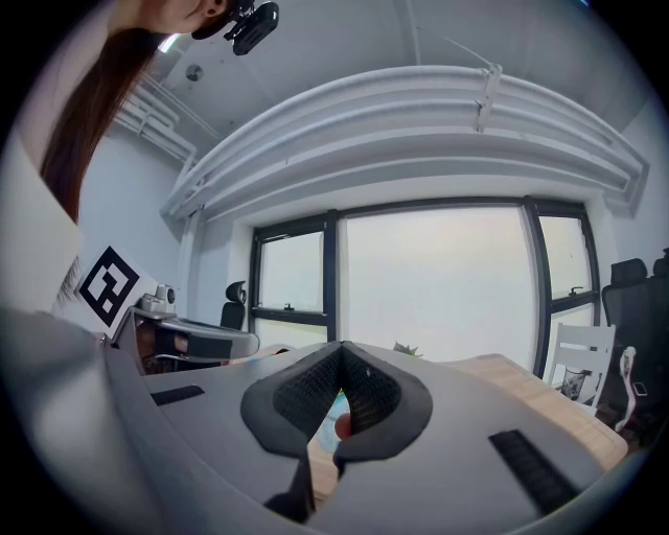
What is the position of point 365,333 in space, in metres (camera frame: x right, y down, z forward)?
(0.186, 0.531, 1.165)

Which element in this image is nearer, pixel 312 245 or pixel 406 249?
pixel 406 249

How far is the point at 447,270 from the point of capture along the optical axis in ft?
3.341

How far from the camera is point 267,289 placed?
1.541m

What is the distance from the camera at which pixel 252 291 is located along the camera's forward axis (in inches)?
59.86

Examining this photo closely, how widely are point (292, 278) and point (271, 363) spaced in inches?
56.45

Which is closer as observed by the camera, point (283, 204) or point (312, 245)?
point (283, 204)

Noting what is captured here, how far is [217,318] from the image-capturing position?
1.307 m

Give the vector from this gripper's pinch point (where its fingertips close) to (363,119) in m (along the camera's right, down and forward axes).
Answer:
(0.123, -0.841, 0.556)

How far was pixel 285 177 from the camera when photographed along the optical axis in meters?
1.173

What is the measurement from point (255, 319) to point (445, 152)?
2.198 meters

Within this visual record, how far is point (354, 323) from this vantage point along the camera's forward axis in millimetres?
1206

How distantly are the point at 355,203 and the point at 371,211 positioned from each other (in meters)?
0.144

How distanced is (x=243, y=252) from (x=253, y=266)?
19.0cm

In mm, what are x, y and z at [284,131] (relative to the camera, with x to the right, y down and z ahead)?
(-333, -792, 728)

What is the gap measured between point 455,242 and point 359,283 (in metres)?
0.803

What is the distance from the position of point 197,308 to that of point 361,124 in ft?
7.948

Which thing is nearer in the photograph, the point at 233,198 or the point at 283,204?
the point at 283,204

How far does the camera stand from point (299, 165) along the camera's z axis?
3.462 feet

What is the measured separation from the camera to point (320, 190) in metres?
1.066

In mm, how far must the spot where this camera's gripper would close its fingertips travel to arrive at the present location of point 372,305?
1128

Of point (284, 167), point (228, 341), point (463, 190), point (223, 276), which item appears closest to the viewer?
point (228, 341)

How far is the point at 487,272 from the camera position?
90.6cm

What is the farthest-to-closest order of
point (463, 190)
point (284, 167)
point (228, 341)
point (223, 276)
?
point (223, 276) > point (284, 167) > point (463, 190) > point (228, 341)

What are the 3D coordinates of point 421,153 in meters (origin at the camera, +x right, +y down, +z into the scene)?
(0.535, -0.755, 0.853)

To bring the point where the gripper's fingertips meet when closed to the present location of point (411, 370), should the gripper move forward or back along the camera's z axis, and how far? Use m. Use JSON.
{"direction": "back", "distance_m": 0.037}

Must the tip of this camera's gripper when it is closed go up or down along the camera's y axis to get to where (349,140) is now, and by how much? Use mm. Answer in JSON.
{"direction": "up", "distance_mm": 827}
